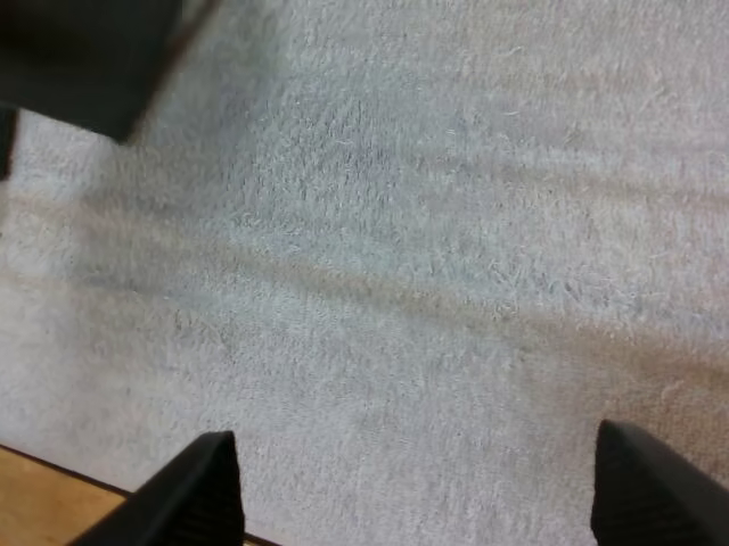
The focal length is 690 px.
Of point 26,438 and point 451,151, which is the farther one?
point 26,438

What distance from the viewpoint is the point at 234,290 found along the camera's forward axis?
387mm

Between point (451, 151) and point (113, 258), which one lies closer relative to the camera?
point (451, 151)

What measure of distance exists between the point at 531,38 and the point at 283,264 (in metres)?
0.168

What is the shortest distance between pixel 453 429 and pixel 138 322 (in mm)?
201

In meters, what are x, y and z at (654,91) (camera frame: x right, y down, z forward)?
(0.122, -0.084, 0.303)

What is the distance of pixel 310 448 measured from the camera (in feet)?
1.180

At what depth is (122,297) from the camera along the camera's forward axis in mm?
419

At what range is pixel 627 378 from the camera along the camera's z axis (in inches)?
11.79

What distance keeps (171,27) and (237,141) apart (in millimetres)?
89

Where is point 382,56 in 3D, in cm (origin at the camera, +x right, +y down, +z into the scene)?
(0.5, -11.7, 35.8)

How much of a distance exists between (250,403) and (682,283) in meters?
0.223

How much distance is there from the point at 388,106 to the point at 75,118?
0.649 ft

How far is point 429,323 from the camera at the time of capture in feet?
1.108

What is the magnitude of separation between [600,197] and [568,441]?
10.9cm

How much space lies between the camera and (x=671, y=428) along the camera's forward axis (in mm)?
291

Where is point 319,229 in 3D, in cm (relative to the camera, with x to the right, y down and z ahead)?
(-2.8, -2.9, 36.7)

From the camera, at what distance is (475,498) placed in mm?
323

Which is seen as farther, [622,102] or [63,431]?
[63,431]

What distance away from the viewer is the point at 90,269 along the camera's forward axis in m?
0.431

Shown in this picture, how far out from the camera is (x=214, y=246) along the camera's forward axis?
0.395 metres
